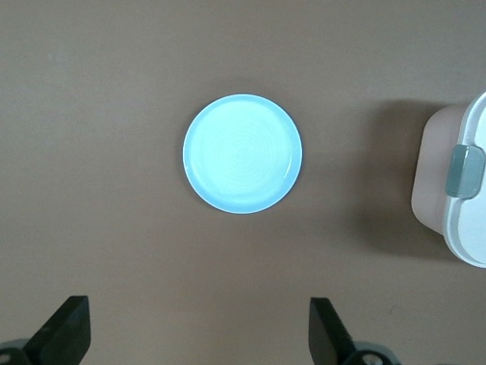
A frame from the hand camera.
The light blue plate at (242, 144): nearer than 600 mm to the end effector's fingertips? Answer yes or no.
yes
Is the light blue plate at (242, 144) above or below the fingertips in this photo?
above
